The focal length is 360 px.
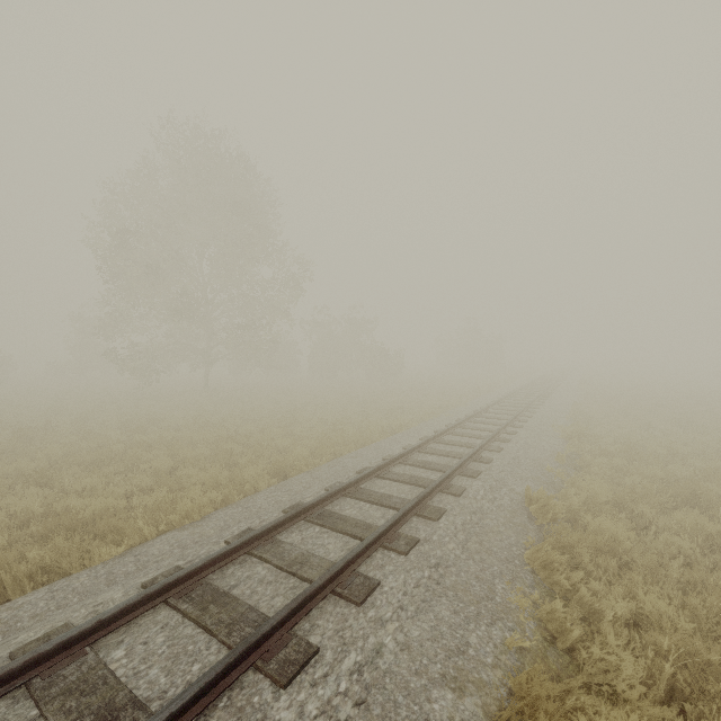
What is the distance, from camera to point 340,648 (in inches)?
144

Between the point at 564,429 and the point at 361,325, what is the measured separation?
1001 inches

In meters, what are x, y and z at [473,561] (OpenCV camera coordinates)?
(1.69, 3.00, 5.38)

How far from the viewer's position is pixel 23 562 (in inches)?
223

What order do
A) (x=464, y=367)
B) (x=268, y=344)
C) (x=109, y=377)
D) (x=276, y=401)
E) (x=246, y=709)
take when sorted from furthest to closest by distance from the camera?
(x=464, y=367) → (x=109, y=377) → (x=268, y=344) → (x=276, y=401) → (x=246, y=709)

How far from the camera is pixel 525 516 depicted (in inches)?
269

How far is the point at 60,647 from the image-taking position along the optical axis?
3.47 meters

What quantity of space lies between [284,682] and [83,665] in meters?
1.92

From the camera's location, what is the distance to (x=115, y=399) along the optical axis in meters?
21.4

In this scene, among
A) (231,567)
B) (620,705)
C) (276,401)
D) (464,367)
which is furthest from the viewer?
(464,367)

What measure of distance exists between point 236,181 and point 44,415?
51.5 ft

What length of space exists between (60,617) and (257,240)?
21.3 metres

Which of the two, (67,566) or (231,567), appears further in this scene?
(67,566)

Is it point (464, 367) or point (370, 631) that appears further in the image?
point (464, 367)

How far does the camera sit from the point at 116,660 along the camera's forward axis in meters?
3.49

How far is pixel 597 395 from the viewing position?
2392 centimetres

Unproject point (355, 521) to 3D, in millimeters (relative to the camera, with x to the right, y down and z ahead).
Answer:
(-87, 2754, 6184)

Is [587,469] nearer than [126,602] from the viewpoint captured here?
No

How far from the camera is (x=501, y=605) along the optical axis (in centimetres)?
453

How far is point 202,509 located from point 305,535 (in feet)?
8.26
